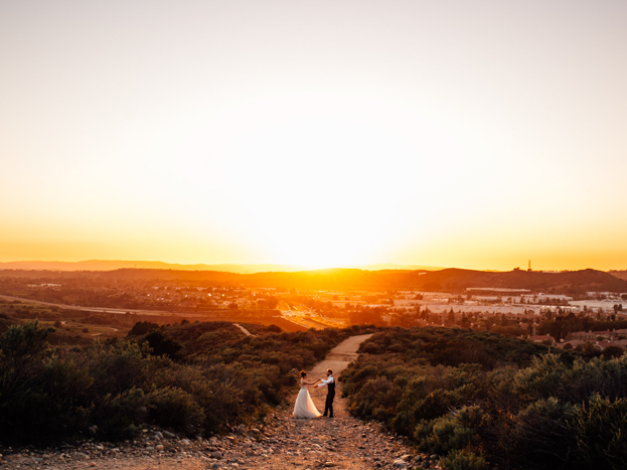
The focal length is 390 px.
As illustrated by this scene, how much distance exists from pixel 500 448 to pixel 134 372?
7438mm

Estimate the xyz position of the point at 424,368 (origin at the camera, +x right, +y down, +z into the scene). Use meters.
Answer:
(4.98, 6.06, 17.29)

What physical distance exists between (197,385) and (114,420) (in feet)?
8.90

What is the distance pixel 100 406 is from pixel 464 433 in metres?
6.52

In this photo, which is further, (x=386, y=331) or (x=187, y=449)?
(x=386, y=331)

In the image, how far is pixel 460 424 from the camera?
7.11 meters

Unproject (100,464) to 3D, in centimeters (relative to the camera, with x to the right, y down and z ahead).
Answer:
(-316, 341, 572)

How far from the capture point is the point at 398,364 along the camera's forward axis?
19589mm

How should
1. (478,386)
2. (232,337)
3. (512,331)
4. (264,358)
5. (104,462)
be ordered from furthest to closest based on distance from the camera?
(512,331)
(232,337)
(264,358)
(478,386)
(104,462)

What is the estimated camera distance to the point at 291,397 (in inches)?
627

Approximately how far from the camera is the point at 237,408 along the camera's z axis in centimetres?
997

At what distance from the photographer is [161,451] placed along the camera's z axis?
6.75 m

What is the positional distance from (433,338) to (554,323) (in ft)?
139

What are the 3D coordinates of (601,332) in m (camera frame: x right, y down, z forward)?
(42.43, 14.53, 56.62)

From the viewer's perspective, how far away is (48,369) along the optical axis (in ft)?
22.6

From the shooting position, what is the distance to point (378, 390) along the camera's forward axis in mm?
13328

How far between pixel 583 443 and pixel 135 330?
1751 inches

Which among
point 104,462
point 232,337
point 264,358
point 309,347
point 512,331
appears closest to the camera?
point 104,462

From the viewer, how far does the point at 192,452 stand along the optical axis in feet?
23.5

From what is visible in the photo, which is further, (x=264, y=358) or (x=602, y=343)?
(x=602, y=343)

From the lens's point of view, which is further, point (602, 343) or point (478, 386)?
point (602, 343)

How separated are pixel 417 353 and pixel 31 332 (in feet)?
75.8

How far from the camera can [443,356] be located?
2257 centimetres
